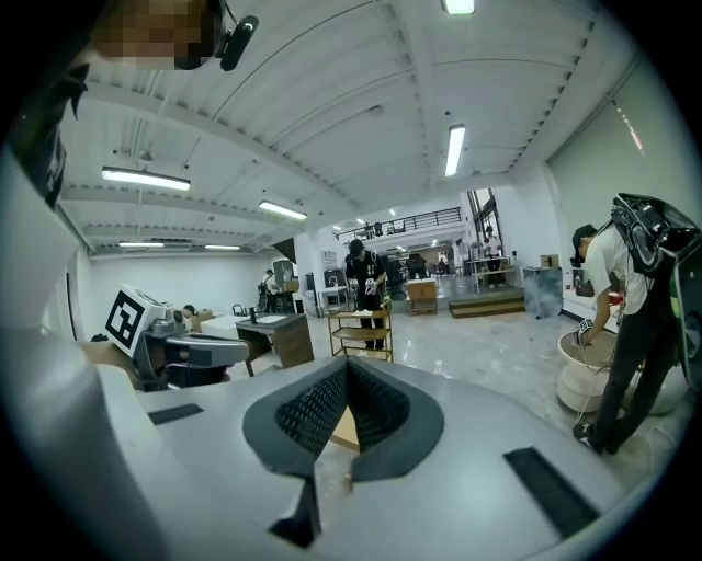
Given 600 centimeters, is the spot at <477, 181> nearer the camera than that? yep
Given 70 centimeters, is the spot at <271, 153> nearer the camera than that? nope
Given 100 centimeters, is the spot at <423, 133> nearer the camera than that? nope
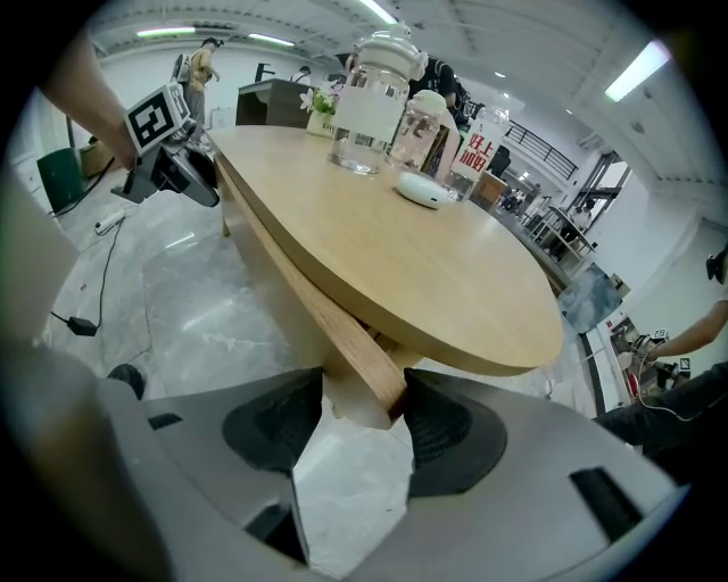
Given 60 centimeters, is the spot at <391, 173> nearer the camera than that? yep
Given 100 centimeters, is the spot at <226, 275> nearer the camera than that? yep
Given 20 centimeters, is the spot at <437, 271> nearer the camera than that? yep
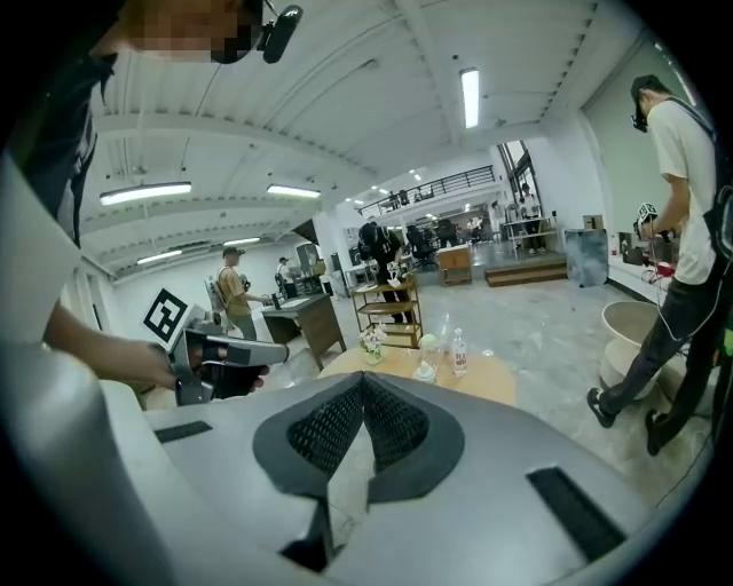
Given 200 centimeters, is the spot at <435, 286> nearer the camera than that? nope
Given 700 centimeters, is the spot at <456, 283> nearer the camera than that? yep
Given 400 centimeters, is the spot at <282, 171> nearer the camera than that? yep
